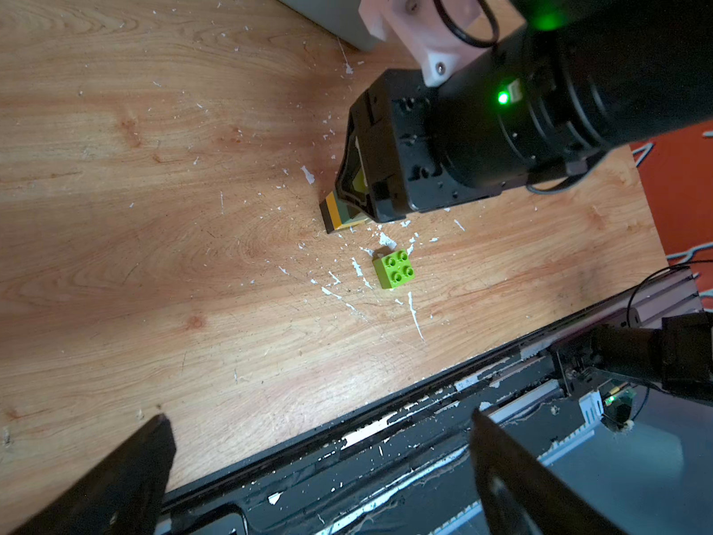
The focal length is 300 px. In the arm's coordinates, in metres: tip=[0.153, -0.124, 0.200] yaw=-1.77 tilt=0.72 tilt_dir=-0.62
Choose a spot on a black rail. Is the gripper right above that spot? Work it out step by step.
Black rail: pixel (393, 444)
Spot straight below the gripper: (246, 356)
Gap right in the picture ≈ 0.150 m
Gap up in the picture ≈ -0.087 m
Picture right, in the arm's axes = (cos(yaw), sin(yaw)) = (cos(-1.77), sin(-1.77)) = (-0.198, -0.980)
Picture up, in the arm's axes = (-sin(yaw), cos(yaw)) = (0.980, -0.198)
Move = gap right * picture right + gap up * picture up = 0.150 * (-0.198, -0.980) + (-0.087) * (0.980, -0.198) = (-0.115, -0.130) m
Target = tip + move = (0.153, -0.124) + (-0.115, -0.130) = (0.038, -0.254) m
Distance to move = sqrt((-0.115)^2 + (-0.130)^2) = 0.174 m
Lined up (within 0.02 m)? 0.174 >= 0.02, so no
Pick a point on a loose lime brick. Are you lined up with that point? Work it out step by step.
Loose lime brick: pixel (395, 268)
Spot straight below the gripper: (246, 356)
Gap right in the picture ≈ 0.144 m
Gap up in the picture ≈ 0.078 m
Picture right, in the arm's axes = (cos(yaw), sin(yaw)) = (cos(-1.77), sin(-1.77)) = (-0.198, -0.980)
Picture up, in the arm's axes = (-sin(yaw), cos(yaw)) = (0.980, -0.198)
Move = gap right * picture right + gap up * picture up = 0.144 * (-0.198, -0.980) + 0.078 * (0.980, -0.198) = (0.048, -0.157) m
Target = tip + move = (0.153, -0.124) + (0.048, -0.157) = (0.201, -0.281) m
Distance to move = sqrt(0.048^2 + (-0.157)^2) = 0.164 m
Lined up (within 0.02 m)? 0.164 >= 0.02, so no
